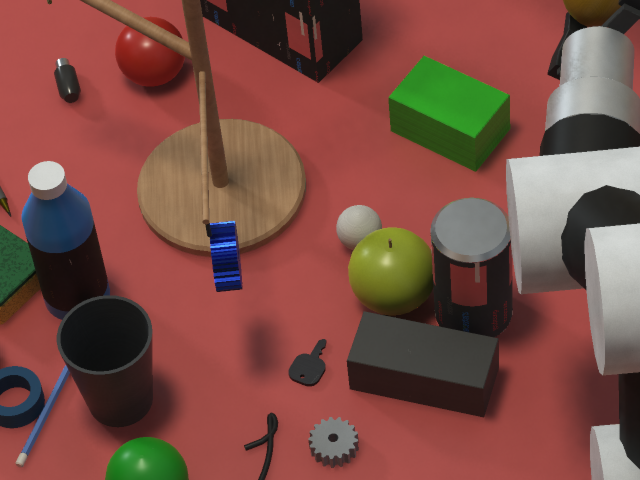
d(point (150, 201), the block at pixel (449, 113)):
0.28 m
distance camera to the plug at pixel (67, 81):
2.17 m
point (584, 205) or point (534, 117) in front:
point (584, 205)
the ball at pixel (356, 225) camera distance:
2.02 m
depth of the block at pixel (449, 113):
2.07 m
